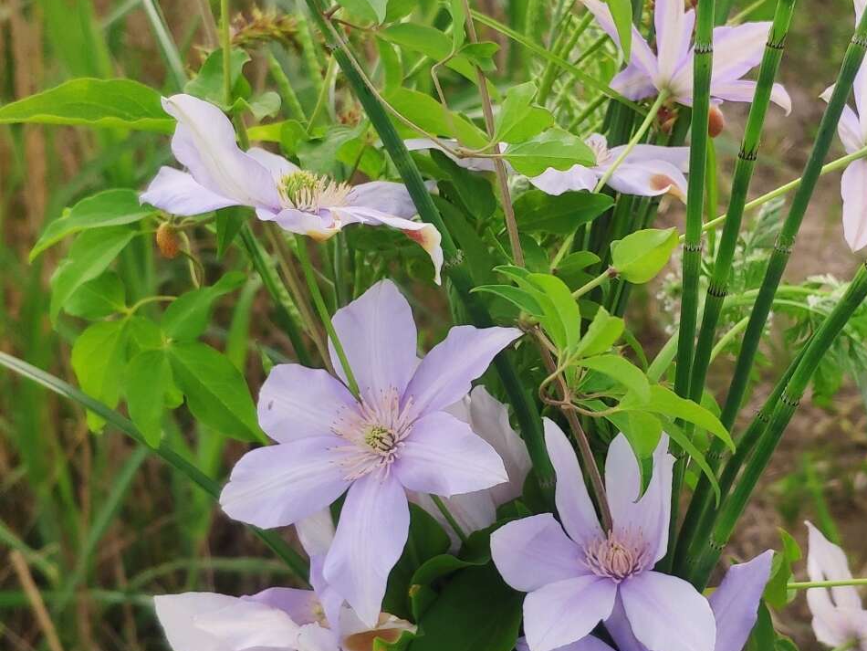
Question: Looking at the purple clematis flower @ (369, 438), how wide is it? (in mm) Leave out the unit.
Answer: 90

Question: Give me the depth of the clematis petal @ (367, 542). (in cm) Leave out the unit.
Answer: 46.4

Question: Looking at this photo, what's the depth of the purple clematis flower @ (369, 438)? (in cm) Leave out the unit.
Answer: 49.0

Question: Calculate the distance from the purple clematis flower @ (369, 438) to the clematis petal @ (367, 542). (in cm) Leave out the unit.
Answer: 4.1

